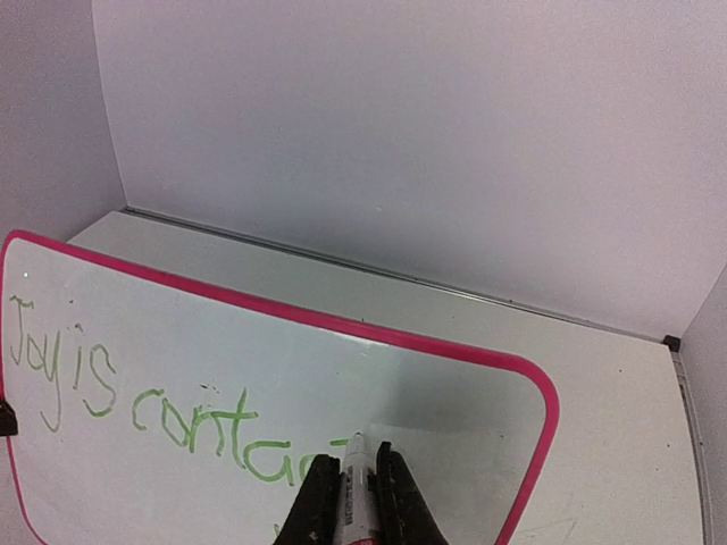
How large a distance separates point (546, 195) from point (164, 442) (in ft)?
1.64

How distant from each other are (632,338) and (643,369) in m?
0.06

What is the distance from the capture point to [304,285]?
1.862 feet

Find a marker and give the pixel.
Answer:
(358, 453)

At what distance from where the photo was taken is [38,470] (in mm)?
201

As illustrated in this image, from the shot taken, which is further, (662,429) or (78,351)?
(662,429)

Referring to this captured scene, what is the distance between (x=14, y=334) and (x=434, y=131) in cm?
49.8

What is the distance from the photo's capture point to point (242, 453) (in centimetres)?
16.5

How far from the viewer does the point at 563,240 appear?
1.620ft

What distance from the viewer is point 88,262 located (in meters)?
0.18

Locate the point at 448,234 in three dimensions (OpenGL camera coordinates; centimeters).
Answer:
(13.7, 6.0, -56.3)

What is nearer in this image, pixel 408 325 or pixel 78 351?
pixel 78 351

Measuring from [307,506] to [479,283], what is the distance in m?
0.56

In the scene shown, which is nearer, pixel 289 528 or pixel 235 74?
pixel 289 528

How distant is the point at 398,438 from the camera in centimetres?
15.2

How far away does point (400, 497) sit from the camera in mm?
72

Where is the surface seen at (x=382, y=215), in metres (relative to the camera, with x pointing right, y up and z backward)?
(0.041, 0.091, -0.587)

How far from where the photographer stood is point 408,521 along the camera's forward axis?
0.207ft
